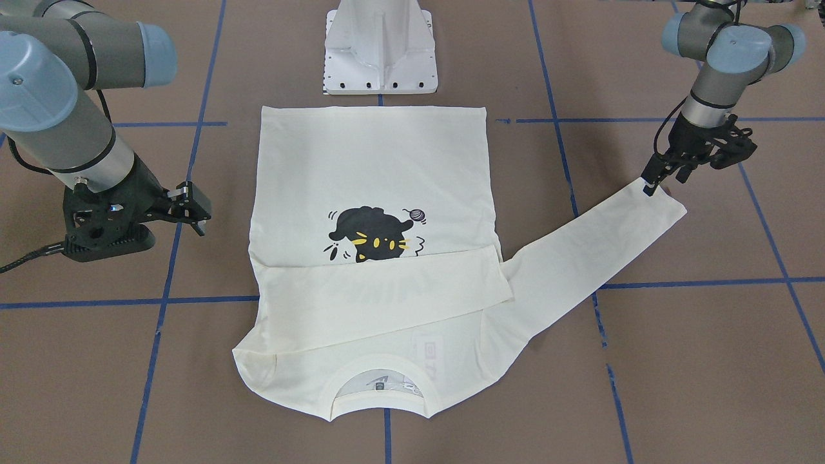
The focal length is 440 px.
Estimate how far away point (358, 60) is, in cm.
104.9
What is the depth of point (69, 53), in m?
0.465
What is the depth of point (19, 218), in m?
0.861
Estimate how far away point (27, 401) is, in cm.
72.9
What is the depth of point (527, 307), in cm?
83.2
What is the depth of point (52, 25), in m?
0.456
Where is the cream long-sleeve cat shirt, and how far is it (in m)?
(381, 273), 0.841 m
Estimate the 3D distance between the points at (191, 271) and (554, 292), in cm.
68.8
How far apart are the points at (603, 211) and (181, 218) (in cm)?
77.9
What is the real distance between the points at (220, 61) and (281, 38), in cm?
15.5
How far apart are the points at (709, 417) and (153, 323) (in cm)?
98.5
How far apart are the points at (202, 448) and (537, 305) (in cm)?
62.4
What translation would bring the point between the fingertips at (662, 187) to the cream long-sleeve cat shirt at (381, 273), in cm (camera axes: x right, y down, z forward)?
-58.3, 17.3, -9.2
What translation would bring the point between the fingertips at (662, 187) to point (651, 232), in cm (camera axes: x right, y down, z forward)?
-3.3, 9.6, -1.9
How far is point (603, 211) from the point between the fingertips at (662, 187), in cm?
13.8
